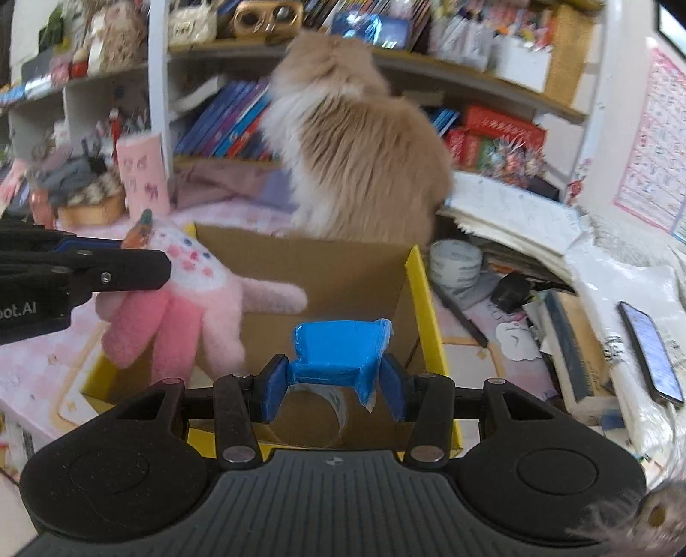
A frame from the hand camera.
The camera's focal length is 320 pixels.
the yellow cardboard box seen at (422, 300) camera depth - 11in
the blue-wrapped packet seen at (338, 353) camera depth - 5in
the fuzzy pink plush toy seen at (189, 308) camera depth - 6in
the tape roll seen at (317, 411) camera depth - 12in
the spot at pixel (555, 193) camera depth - 21in
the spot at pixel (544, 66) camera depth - 16in
